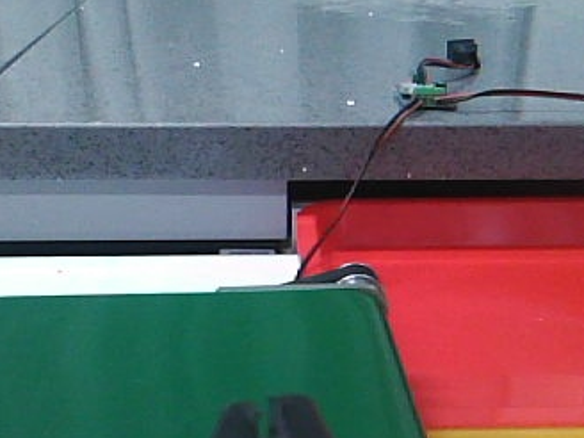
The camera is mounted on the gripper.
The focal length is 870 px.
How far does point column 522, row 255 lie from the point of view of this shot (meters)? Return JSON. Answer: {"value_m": 0.594}
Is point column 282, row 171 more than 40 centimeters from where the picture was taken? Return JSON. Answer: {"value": true}
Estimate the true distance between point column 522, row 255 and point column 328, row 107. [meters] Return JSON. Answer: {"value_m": 0.164}
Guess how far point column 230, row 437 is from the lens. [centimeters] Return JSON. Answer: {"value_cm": 10.0}
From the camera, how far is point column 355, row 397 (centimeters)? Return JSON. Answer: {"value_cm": 33.1}
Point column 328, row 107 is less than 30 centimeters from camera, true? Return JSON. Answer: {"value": false}
